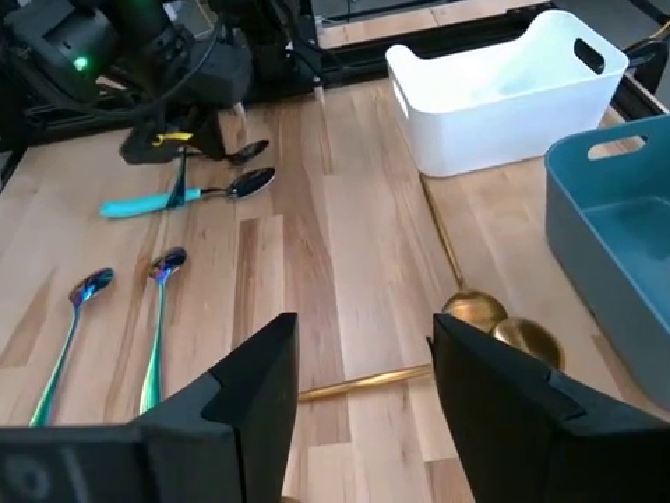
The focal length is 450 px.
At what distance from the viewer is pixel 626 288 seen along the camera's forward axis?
0.265 m

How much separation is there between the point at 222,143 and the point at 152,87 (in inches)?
4.96

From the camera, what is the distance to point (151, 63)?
382 millimetres

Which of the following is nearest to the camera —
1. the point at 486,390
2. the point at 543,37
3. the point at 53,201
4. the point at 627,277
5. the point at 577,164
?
the point at 486,390

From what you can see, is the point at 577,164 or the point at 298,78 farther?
the point at 298,78

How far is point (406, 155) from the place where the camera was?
1.596 ft

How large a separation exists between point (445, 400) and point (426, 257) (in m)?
0.305

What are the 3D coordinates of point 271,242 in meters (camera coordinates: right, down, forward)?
(-0.061, -0.009, 0.433)

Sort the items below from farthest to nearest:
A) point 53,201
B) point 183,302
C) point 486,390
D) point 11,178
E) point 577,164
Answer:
point 11,178 > point 53,201 > point 183,302 > point 577,164 > point 486,390

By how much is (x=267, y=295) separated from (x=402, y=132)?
244 millimetres

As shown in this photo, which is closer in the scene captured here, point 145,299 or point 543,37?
point 145,299

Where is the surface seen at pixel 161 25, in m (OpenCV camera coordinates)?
(-0.145, -0.188, 0.372)

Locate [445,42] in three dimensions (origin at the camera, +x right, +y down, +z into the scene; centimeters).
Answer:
(14.9, -28.1, 60.9)

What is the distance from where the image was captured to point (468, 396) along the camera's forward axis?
3.30 inches

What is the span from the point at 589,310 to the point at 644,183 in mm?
127

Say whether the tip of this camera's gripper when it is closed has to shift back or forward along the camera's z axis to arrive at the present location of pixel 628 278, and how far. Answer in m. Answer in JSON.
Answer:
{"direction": "forward", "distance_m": 0.150}

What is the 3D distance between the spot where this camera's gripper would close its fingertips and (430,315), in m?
0.258

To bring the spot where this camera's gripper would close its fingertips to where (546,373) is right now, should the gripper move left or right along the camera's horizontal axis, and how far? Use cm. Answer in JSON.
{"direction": "right", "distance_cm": 2.5}

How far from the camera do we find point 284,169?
503 mm

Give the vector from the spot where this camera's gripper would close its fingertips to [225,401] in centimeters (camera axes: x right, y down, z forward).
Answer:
(-2.5, 0.3, -4.5)

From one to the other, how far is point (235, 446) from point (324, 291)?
12.97 inches

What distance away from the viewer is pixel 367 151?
1.645 ft

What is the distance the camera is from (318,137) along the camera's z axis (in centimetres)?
53.0

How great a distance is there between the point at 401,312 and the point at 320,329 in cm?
6.6

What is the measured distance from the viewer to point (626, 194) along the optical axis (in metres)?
0.384

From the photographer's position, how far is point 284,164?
1.668 ft

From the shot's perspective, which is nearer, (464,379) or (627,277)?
(464,379)
